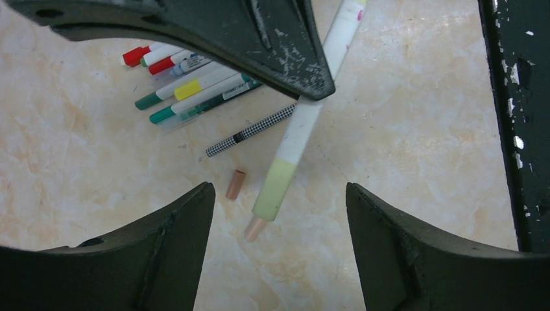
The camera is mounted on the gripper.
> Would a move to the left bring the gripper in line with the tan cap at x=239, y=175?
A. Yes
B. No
A. Yes
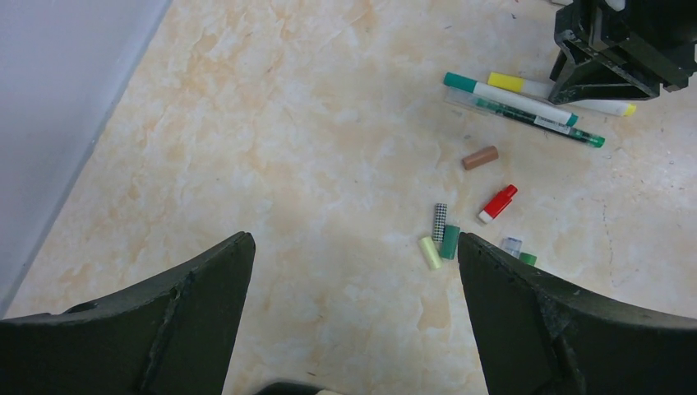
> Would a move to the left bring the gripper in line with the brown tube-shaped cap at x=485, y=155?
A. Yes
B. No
B. No
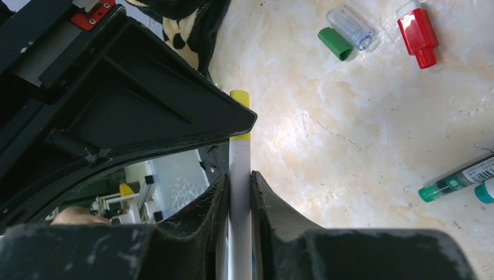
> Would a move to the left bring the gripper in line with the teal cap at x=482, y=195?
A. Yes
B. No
B. No
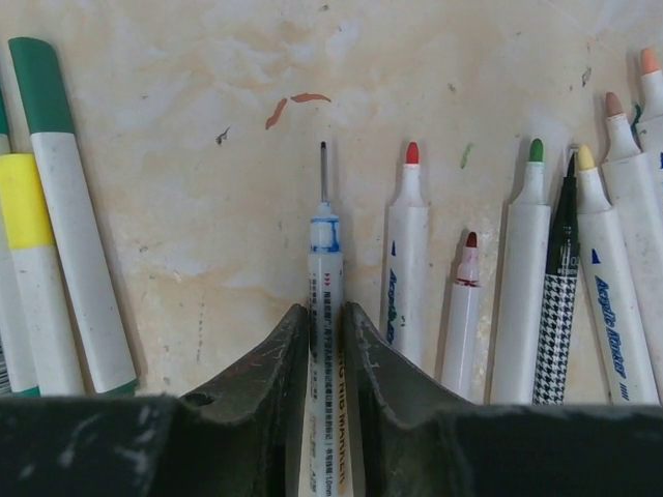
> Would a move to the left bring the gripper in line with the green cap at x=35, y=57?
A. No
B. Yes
B. Yes
